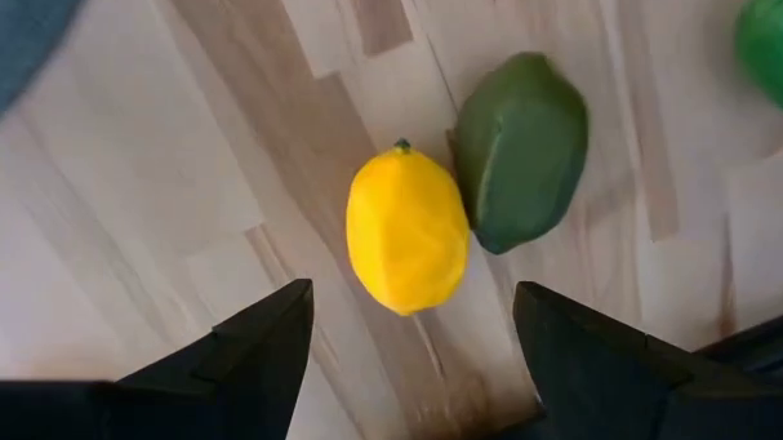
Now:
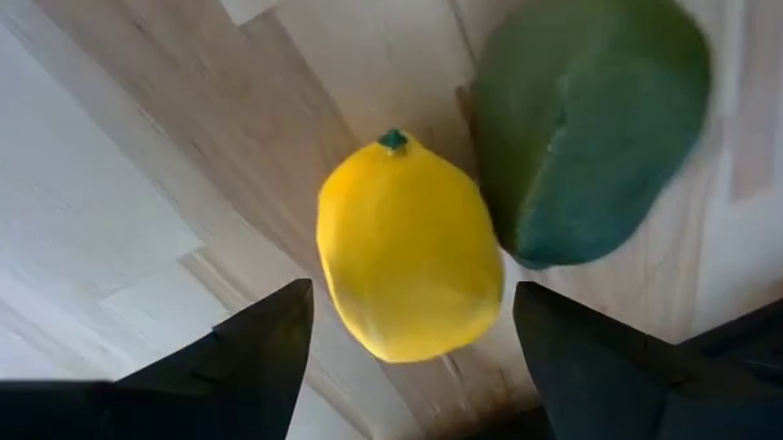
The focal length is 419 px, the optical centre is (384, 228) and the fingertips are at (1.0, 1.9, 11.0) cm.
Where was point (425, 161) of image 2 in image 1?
[421, 159]
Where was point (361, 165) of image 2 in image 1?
[383, 160]
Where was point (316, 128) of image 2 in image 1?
[354, 149]
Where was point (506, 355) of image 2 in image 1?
[484, 360]
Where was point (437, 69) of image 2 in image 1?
[434, 117]
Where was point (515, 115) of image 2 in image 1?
[475, 140]
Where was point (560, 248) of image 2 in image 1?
[508, 225]
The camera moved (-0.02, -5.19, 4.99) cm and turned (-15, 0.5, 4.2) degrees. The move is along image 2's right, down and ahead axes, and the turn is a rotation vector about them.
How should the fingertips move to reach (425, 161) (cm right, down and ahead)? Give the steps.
Match in image 1: (421, 159)
Lens distortion: small
Without the rotation = (421, 159) rotated by (15, -0.5, -4.2) degrees = (410, 36)
Parallax in y = 36 - 161 = -125 px
Pixels from centre = 36 - 228 = -192 px
Depth = (focal length * move down - pixels from centre * move ahead) / parallax = (419 * (-5.19) - (-192) * 4.99) / (-125) = (-2174.61 - (-958.08)) / (-125) = -1216.53 / (-125) = 9.7 cm
Right of the camera = (x - centre x) * depth / focal length = (425 - 384) * 9.7 / 419 = 0.9 cm
Down from the camera = (y - centre y) * depth / focal length = (161 - 228) * 9.7 / 419 = -1.6 cm
From the fingertips = (right, down, depth) - fingertips = (0.9, -1.6, 9.7) - (1.0, 1.9, 11.0) = (-0.1, -3.5, -1.3) cm
Between the fingers? no
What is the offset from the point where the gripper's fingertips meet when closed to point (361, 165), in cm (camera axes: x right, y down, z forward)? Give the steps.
Match in image 1: (383, 160)
Lens distortion: small
Without the rotation = (383, 160) rotated by (15, -0.5, -4.2) degrees = (369, 40)
Parallax in y = 40 - 165 = -125 px
Pixels from centre = 40 - 228 = -188 px
Depth = (focal length * move down - pixels from centre * move ahead) / parallax = (419 * (-5.19) - (-188) * 4.99) / (-125) = (-2174.61 - (-938.12)) / (-125) = -1236.49 / (-125) = 9.9 cm
Right of the camera = (x - centre x) * depth / focal length = (361 - 384) * 9.9 / 419 = -0.5 cm
Down from the camera = (y - centre y) * depth / focal length = (165 - 228) * 9.9 / 419 = -1.5 cm
From the fingertips = (right, down, depth) - fingertips = (-0.5, -1.5, 9.9) - (1.0, 1.9, 11.0) = (-1.5, -3.4, -1.1) cm
Between the fingers? no
